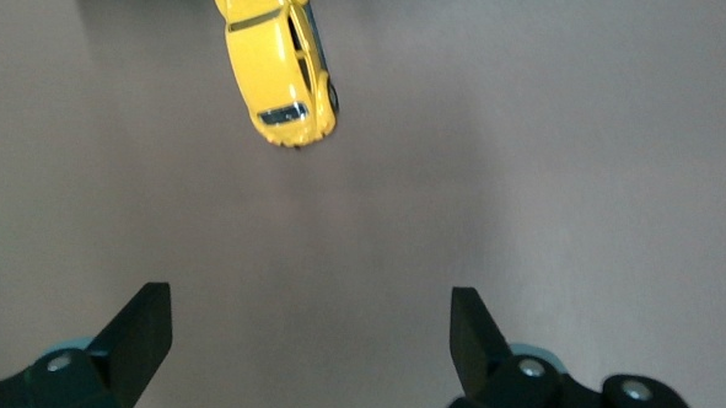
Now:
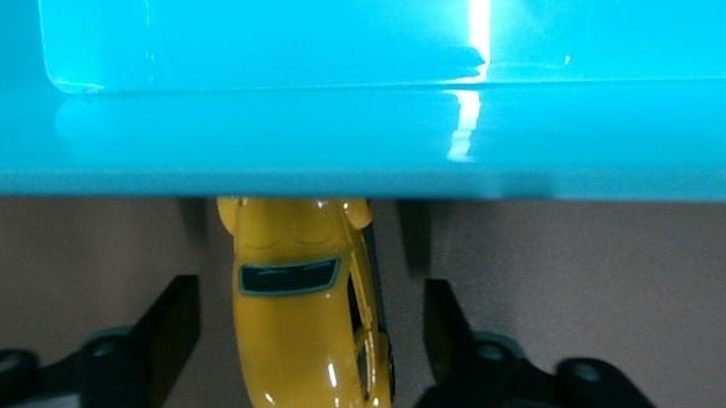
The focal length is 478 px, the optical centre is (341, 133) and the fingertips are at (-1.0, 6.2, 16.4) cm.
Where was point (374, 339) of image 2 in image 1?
[313, 63]
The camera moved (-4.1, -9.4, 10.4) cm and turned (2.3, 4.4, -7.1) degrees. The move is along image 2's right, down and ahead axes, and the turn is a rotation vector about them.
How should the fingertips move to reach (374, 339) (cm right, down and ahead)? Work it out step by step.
Same point in image 1: (313, 63)
Lens distortion: small
Corrected for the turn = (313, 63) rotated by (-2.3, -4.4, 7.1) degrees = (284, 77)
Shift in y = 77 - 339 = -262 px
Pixels from centre = 77 - 133 = -56 px
Depth = (focal length · move down - pixels from centre · move ahead) / shift = (478 · (-9.4) - (-56) · 10.4) / (-262) = (-4493.2 - (-582.4)) / (-262) = -3910.8 / (-262) = 14.9 cm
Right of the camera = (x - centre x) · depth / focal length = (374 - 341) · 14.9 / 478 = 1.0 cm
Down from the camera = (y - centre y) · depth / focal length = (339 - 133) · 14.9 / 478 = 6.4 cm
Offset = (right, down, depth) - fingertips = (1.0, 6.4, 14.9) - (-1.0, 6.2, 16.4) = (2.0, 0.2, -1.5) cm
Between the fingers? maybe
